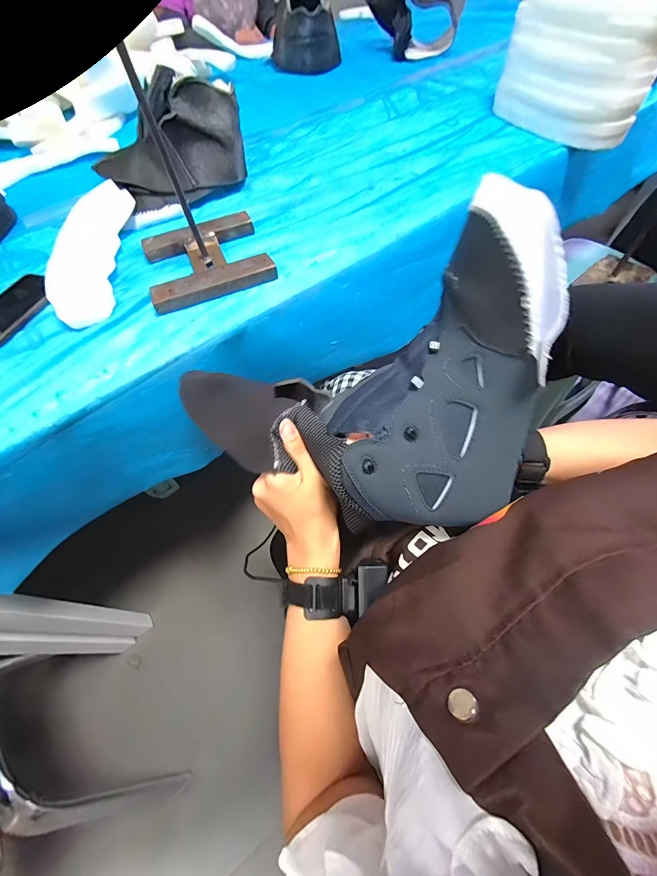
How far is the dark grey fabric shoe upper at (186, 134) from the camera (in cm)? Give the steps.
Edge pixels: (93, 169), (247, 169)
Actual size: about 24.5 cm
Size in pixels = 247 - 93 = 154 px
Focal length: about 340 px
Depth = focal length * actual size / size in pixels = 340 * 24.5 / 154 = 54.1 cm
